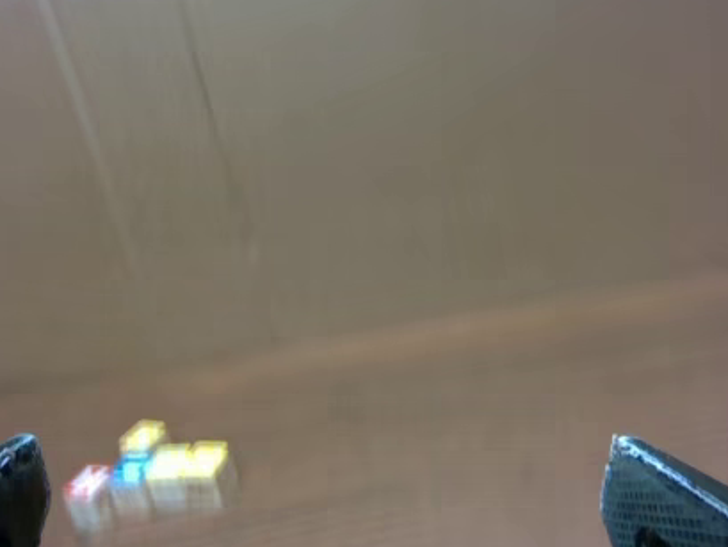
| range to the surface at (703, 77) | 547 mm. |
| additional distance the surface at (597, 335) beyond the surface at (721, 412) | 129 mm. |
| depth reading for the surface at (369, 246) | 623 mm. |
